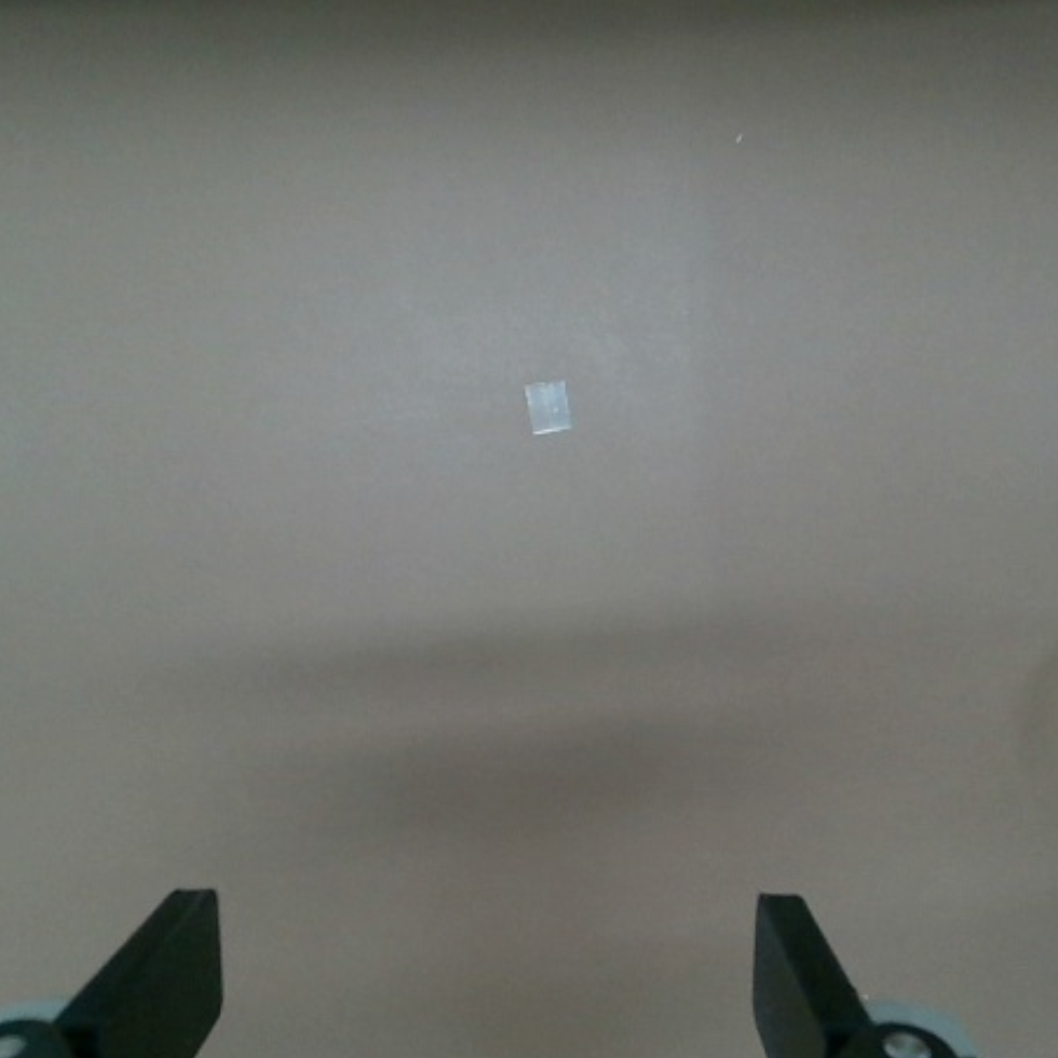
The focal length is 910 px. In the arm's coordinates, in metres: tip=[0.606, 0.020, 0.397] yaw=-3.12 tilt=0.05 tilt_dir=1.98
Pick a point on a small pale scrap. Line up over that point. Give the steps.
Small pale scrap: pixel (547, 397)
Going straight down, the gripper lands at: (518, 585)
Gap right in the image ≈ 0.020 m
Gap up in the image ≈ 0.114 m
Image right, in the arm's axes = (cos(yaw), sin(yaw)) = (cos(-3.12), sin(-3.12)) = (-1.000, -0.022)
Image up, in the arm's axes = (-sin(yaw), cos(yaw)) = (0.022, -1.000)
Move = gap right * image right + gap up * image up = 0.020 * (-1.000, -0.022) + 0.114 * (0.022, -1.000) = (-0.017, -0.114) m
New position = tip + move = (0.606, 0.020) + (-0.017, -0.114) = (0.589, -0.094) m
Distance to move = sqrt((-0.017)^2 + (-0.114)^2) = 0.115 m
Lined up to begin with (within 0.02 m)? 0.115 >= 0.02, so no
